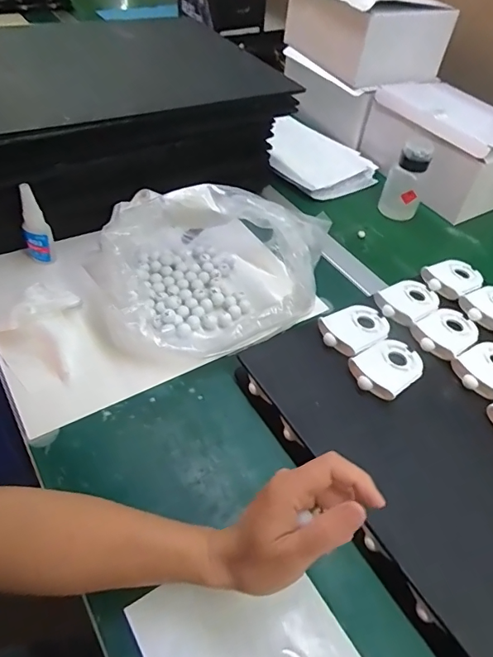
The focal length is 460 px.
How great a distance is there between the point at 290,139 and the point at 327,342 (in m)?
0.45

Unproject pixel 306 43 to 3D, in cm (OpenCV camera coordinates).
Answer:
(11.9, -56.7, 91.9)

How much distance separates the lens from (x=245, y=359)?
50.1 centimetres

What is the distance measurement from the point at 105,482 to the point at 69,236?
372 millimetres

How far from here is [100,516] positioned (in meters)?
0.35

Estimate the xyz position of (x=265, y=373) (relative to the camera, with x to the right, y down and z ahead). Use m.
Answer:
(0.020, 0.048, 0.495)

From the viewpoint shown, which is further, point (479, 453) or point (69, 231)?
point (69, 231)

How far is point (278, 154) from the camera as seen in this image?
77.8cm

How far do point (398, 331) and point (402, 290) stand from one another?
0.223 feet

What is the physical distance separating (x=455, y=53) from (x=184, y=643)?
6.833 ft

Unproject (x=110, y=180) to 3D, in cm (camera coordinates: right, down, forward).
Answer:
(-18.0, -19.6, 61.2)

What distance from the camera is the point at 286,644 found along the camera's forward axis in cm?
35.7

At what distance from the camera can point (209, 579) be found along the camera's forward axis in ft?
1.05

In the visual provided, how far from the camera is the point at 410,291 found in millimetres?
590

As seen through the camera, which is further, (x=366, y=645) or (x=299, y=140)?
(x=299, y=140)

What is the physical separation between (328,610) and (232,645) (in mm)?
81

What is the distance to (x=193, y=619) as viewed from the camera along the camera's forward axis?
0.36m

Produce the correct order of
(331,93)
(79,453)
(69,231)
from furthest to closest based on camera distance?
(331,93)
(69,231)
(79,453)

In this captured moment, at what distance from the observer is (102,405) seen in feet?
1.54

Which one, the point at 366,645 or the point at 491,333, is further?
the point at 491,333

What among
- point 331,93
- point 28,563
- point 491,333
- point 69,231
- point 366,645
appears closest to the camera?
point 28,563

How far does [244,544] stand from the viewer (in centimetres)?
31.3

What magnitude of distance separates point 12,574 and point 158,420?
0.18 metres
